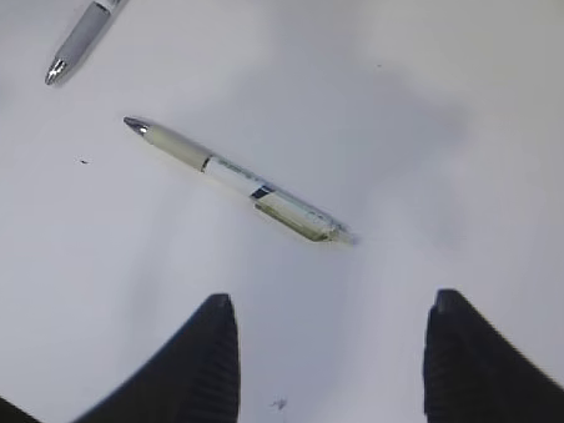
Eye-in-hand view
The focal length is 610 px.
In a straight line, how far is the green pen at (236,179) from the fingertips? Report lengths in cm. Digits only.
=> 23.7
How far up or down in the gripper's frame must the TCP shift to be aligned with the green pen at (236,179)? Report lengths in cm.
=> 7.1 down
